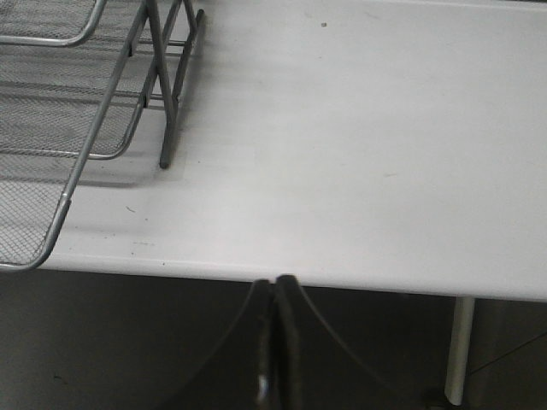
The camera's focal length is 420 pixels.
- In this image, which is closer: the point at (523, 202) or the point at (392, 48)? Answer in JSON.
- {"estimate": "point at (523, 202)"}
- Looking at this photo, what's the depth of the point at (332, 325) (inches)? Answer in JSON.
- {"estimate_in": 39.3}
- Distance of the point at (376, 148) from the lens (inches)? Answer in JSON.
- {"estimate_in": 18.9}
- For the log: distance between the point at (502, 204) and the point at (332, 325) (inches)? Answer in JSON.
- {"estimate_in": 25.2}
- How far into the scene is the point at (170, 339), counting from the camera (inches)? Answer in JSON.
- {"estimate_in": 39.7}
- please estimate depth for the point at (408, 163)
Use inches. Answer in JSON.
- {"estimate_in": 18.4}
